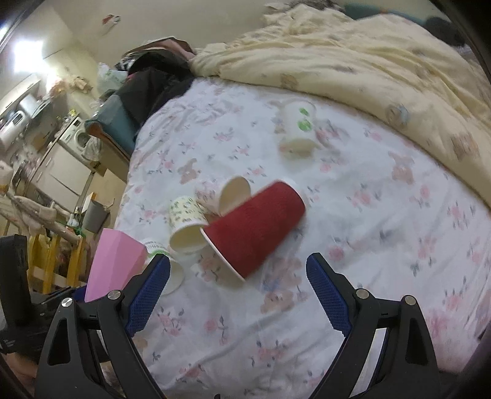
<question>Is the white cup at (222, 194) farther from the camera than the red paper cup at (242, 237), or is it the other way around?</question>
<answer>the white cup</answer>
<question>Depth to the cream quilt at (334, 63), please.</question>
<answer>about 32.0 centimetres</answer>
<question>How much jaw opening does the red paper cup at (242, 237) require?</question>
<answer>about 6.6 centimetres</answer>
<question>Q: distance between the red paper cup at (242, 237) and the white cup at (222, 194)?</question>
<answer>about 7.9 centimetres</answer>
